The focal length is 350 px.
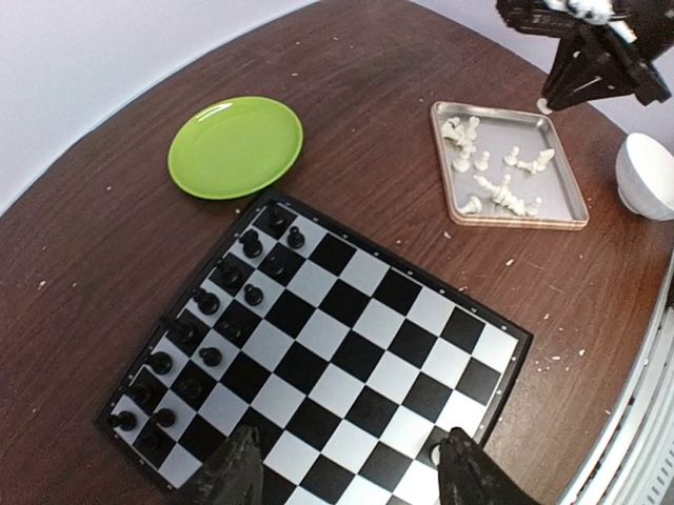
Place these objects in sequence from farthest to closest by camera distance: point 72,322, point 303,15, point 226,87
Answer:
1. point 303,15
2. point 226,87
3. point 72,322

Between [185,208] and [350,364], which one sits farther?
[185,208]

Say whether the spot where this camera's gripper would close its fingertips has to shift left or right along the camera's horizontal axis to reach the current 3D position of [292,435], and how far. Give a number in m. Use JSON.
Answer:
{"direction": "left", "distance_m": 0.041}

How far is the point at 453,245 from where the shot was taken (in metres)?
0.328

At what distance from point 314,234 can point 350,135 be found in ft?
0.466

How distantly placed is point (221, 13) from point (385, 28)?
0.268 meters

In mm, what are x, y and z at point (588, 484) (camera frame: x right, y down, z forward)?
(226, 207, 234)

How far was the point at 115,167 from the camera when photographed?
365 millimetres

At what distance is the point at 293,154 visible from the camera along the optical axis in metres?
0.350

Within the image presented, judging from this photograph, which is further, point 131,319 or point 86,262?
point 86,262

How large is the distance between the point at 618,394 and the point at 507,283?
0.170m

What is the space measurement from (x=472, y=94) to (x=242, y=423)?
18.40 inches

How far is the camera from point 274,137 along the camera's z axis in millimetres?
370

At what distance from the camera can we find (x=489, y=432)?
244 mm

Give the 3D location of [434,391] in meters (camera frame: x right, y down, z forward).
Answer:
(0.068, 0.100, 0.257)

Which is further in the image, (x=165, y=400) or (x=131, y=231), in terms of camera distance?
(x=131, y=231)

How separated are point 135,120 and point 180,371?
35.1 centimetres

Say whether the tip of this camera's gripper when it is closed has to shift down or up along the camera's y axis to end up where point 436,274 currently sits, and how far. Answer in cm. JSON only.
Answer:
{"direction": "up", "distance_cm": 4.3}

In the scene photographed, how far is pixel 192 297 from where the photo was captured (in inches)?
11.18

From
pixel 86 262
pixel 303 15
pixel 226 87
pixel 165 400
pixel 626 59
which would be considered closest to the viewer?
pixel 626 59

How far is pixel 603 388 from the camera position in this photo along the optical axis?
26.9 cm

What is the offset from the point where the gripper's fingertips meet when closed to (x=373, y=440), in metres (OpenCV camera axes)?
(0.019, 0.079, 0.149)

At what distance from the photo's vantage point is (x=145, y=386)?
25.0 centimetres

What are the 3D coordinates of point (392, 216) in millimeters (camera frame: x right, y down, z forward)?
(45, -46, 339)

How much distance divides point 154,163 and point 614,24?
45.8 cm

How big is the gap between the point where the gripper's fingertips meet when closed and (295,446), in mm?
172

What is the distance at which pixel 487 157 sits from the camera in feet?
1.149
